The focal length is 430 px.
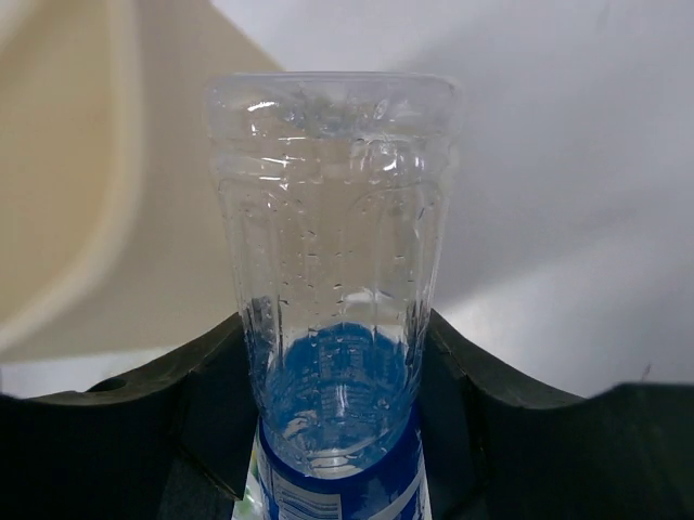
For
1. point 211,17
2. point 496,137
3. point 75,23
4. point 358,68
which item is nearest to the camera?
point 211,17

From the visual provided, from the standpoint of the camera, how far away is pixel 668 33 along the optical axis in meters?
0.31

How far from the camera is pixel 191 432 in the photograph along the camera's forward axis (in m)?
0.08

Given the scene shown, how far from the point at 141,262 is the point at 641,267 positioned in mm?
314

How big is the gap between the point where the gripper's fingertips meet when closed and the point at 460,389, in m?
0.08

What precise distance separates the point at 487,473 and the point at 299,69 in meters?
0.50

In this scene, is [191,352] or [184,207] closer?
[191,352]

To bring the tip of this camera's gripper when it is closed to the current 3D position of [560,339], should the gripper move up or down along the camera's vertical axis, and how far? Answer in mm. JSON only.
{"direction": "down", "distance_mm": 42}

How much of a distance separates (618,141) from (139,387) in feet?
1.16

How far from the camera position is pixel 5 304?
25.7 cm

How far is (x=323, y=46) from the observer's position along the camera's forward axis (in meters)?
0.48

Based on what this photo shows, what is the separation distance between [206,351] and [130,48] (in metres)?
0.14

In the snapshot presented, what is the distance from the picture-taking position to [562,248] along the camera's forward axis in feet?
1.06

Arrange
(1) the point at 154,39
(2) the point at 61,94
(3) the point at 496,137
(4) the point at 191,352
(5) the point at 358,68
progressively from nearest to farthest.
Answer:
(4) the point at 191,352 < (1) the point at 154,39 < (2) the point at 61,94 < (3) the point at 496,137 < (5) the point at 358,68

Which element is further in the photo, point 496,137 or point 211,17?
point 496,137

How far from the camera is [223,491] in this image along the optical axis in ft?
0.32

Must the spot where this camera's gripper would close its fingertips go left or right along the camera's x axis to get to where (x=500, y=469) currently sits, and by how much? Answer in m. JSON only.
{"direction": "right", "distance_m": 0.025}

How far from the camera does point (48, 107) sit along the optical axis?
11.80 inches

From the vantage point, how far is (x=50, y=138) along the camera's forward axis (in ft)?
1.02

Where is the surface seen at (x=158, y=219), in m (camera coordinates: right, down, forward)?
(-0.078, -0.015, 0.167)

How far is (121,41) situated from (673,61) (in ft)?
1.17

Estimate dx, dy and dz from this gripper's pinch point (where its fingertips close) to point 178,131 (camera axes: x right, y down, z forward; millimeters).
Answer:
(-68, -71, 27)

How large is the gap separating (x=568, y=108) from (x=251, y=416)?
0.34 metres

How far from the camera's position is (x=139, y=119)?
0.530ft

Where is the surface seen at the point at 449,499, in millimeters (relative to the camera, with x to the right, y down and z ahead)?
(19, 49, 85)

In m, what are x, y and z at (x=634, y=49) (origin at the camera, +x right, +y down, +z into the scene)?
(0.212, -0.159, 0.321)

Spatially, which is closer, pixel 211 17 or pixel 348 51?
pixel 211 17
